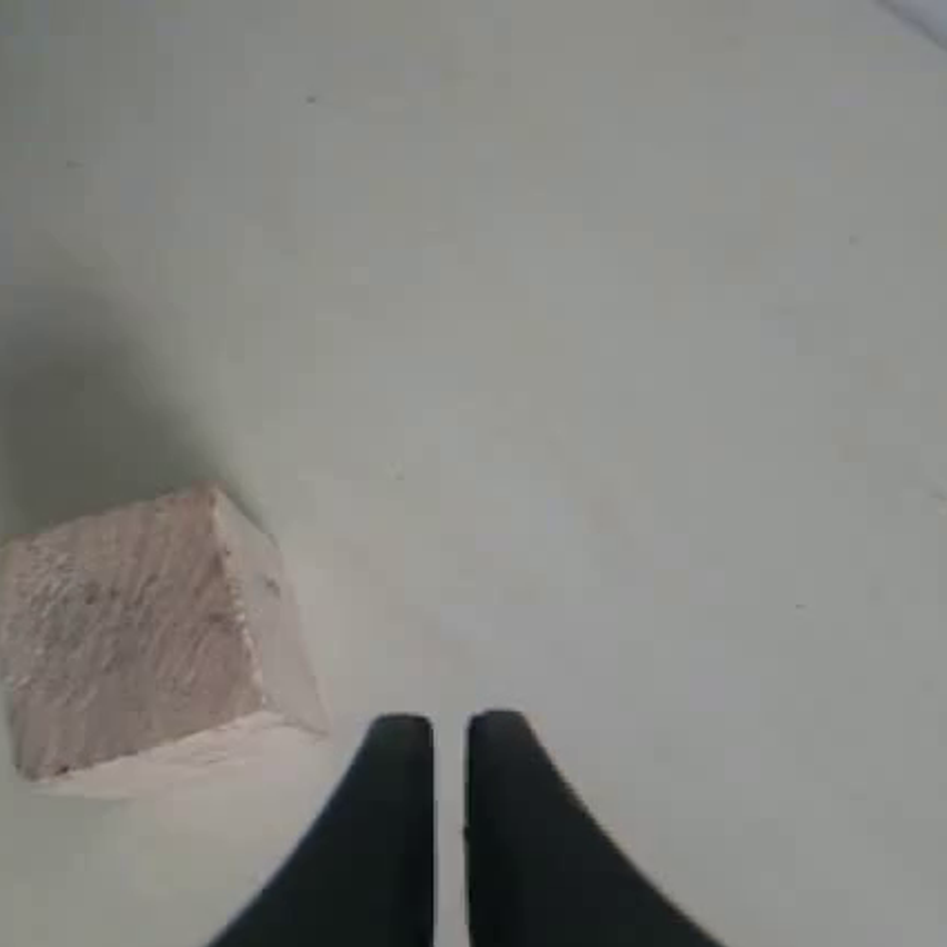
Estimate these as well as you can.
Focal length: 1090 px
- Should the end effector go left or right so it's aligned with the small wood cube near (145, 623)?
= left
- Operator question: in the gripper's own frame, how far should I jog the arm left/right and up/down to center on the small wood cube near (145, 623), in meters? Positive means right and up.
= [-0.058, -0.026]
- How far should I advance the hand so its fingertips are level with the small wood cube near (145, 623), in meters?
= 0.094
